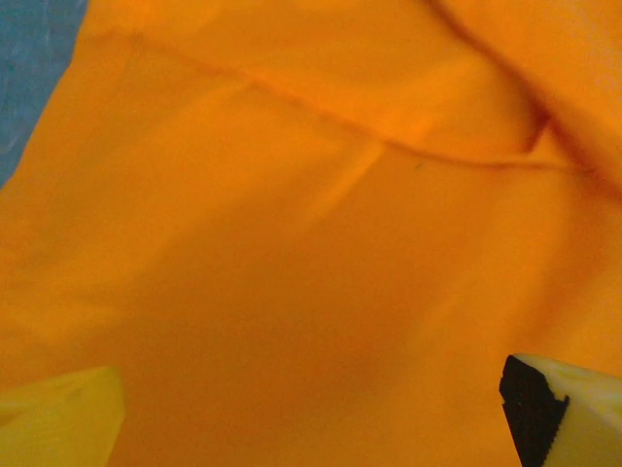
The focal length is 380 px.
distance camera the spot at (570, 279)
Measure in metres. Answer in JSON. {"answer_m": 0.155}
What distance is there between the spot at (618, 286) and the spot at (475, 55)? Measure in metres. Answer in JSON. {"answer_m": 0.111}
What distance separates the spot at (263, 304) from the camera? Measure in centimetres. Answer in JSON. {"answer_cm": 13.4}
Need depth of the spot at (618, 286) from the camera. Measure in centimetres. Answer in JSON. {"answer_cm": 15.5}
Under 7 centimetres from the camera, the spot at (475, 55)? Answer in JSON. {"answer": false}
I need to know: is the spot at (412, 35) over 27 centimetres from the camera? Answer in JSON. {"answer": false}
